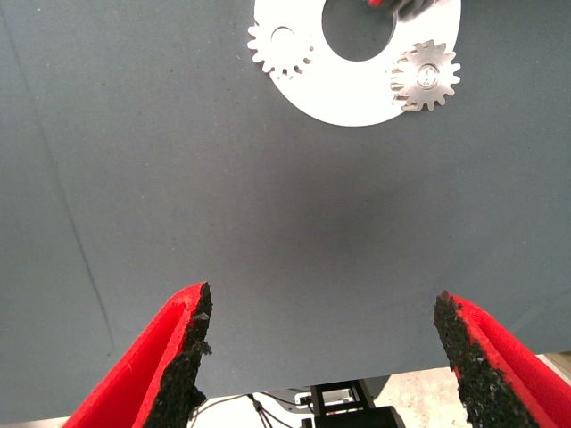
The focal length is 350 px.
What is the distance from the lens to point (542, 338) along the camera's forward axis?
346mm

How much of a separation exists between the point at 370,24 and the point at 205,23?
0.114 meters

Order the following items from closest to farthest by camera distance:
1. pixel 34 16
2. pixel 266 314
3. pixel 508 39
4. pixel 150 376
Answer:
pixel 150 376, pixel 34 16, pixel 508 39, pixel 266 314

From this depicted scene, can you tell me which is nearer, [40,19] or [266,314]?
[40,19]

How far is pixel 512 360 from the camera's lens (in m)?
0.074

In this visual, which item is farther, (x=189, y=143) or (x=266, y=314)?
(x=266, y=314)

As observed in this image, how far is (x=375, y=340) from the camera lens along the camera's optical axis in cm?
33.4

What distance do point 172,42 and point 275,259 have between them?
0.181 m

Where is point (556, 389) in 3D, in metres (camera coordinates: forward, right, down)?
(0.066, 0.050, 0.033)

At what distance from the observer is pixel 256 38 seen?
9.36 inches

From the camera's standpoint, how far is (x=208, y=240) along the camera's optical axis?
28.8 cm

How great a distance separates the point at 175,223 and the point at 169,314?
0.690 ft

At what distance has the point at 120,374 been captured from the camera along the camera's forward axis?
0.065m

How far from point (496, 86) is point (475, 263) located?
149 mm

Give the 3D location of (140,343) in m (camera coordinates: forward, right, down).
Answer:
(0.073, -0.032, 0.026)

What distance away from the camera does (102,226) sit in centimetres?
27.8

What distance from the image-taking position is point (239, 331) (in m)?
0.321

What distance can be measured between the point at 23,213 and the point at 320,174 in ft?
0.773

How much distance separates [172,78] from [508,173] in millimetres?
274

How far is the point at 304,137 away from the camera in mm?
265

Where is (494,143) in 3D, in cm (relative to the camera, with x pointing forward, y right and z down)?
(27.6, 16.3, -6.0)

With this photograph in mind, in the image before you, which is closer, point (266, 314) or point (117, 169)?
point (117, 169)

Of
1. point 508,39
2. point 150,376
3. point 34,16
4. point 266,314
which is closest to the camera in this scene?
point 150,376
